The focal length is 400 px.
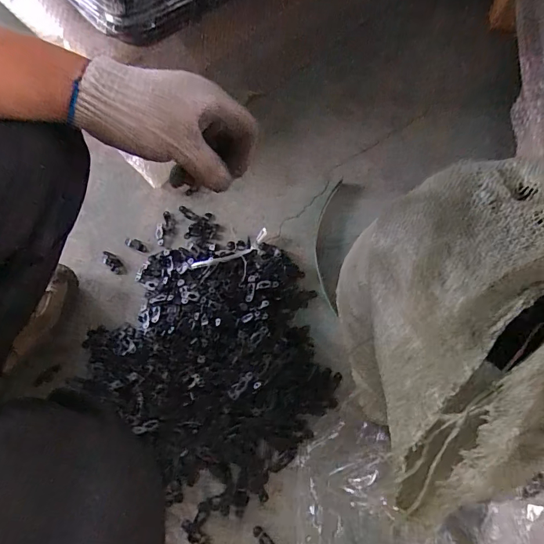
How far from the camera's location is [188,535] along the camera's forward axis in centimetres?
54.1

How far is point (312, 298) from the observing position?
66.3cm

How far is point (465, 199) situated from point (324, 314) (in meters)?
0.33

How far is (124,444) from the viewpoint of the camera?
30.0cm

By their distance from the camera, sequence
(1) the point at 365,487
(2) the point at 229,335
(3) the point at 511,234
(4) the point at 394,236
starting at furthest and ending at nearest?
1. (2) the point at 229,335
2. (1) the point at 365,487
3. (4) the point at 394,236
4. (3) the point at 511,234

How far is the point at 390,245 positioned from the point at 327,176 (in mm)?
403

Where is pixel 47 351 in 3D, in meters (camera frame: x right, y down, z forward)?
(-0.346, 0.122, 0.624)

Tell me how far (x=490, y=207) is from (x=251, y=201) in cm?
44.0

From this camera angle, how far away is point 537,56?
66.5 centimetres

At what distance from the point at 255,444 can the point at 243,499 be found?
0.233 feet

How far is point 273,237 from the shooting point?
2.302 ft

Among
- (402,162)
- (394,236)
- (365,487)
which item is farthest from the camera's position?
(402,162)

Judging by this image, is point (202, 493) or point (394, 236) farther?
point (202, 493)

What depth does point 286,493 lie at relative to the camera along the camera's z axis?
21.64 inches

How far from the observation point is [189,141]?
32.2 centimetres

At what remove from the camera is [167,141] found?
0.32m

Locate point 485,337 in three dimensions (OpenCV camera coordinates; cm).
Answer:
(17.1, 5.3, 32.2)

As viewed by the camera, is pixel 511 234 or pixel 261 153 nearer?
pixel 511 234

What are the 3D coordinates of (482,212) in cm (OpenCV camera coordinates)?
(19.0, -5.4, 36.1)

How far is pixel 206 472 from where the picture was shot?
22.28 inches

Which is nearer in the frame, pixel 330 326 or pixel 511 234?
pixel 511 234

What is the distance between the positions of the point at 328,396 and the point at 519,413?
337 millimetres

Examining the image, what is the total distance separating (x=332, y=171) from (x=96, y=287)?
469 millimetres
